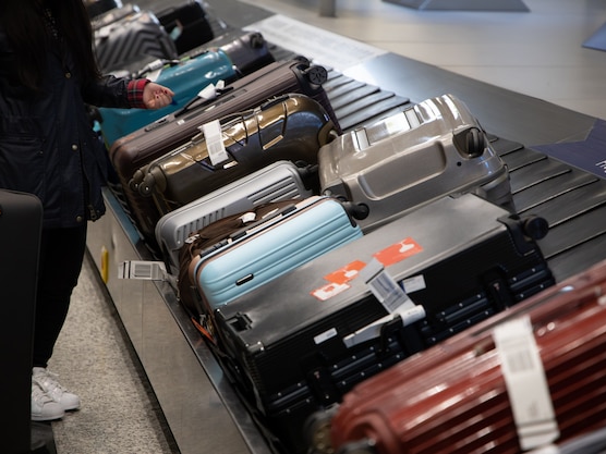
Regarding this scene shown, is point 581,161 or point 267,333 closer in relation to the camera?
point 267,333

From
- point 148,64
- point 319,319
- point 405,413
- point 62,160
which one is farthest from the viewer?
point 148,64

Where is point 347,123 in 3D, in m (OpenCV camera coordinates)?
(0.23, -0.55, 4.86)

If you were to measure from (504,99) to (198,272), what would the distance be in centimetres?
279

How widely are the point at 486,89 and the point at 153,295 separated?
265 centimetres

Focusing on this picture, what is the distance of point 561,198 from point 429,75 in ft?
7.18

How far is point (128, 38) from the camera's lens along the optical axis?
5.75 metres

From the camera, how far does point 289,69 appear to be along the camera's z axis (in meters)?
3.88

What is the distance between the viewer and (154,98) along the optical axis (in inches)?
129

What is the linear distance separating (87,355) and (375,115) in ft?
6.41

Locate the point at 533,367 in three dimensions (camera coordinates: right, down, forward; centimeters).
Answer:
(41, 25, 165)

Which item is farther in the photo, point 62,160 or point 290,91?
point 290,91

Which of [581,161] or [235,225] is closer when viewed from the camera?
[235,225]

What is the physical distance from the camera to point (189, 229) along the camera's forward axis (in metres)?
3.22

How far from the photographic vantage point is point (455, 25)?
301 inches

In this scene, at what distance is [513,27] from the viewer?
7.37 meters

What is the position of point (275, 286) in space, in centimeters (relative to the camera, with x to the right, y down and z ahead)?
(-8, 16, 248)

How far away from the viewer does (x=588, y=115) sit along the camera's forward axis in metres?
4.61

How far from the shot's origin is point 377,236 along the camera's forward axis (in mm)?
2515

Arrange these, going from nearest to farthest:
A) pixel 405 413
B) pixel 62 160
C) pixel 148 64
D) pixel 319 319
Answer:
pixel 405 413 → pixel 319 319 → pixel 62 160 → pixel 148 64

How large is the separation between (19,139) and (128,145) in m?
0.95

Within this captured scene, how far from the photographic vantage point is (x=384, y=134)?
125 inches

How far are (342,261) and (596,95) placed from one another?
10.5 feet
